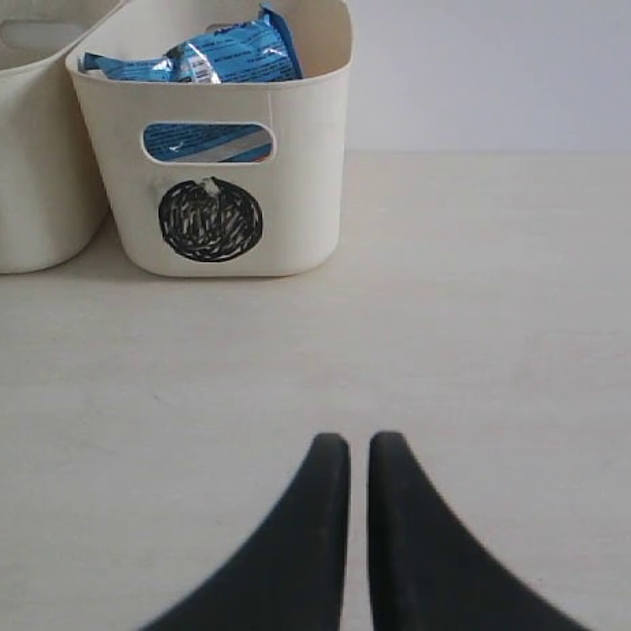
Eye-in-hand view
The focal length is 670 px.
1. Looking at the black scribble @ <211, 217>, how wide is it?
Approximately 2.6 inches
